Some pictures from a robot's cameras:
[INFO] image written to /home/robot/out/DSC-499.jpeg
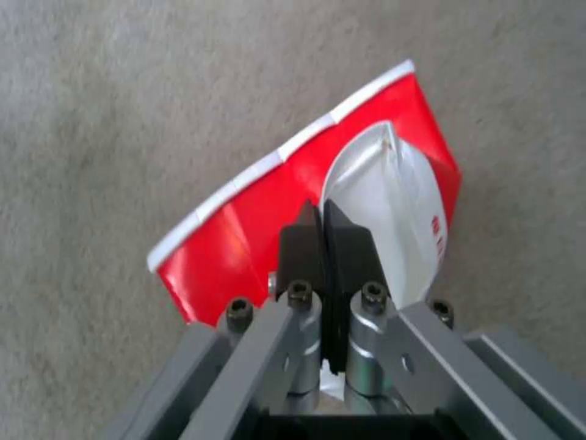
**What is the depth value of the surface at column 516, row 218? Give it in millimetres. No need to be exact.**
160mm

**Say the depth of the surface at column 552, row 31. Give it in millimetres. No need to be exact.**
166mm

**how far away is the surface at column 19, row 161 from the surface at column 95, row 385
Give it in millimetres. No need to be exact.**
148mm

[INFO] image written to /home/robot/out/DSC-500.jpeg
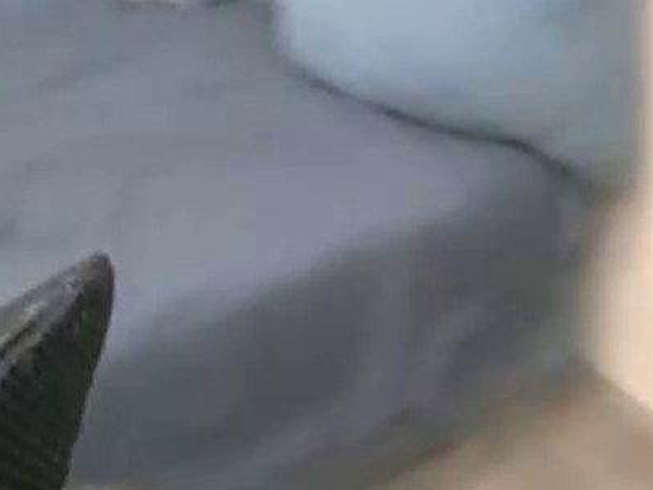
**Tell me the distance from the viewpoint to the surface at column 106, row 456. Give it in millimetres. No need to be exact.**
801mm

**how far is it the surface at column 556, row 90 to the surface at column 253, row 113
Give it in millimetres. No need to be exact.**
451mm

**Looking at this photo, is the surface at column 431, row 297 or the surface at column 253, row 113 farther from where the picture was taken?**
the surface at column 253, row 113

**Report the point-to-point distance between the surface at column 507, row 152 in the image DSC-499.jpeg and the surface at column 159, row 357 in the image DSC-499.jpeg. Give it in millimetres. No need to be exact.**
227mm

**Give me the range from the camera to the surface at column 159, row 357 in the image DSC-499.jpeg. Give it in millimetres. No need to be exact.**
190mm

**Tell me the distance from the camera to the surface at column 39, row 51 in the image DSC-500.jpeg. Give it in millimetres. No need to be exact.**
1485mm

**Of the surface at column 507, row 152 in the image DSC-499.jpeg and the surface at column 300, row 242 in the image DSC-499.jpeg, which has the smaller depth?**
the surface at column 300, row 242 in the image DSC-499.jpeg

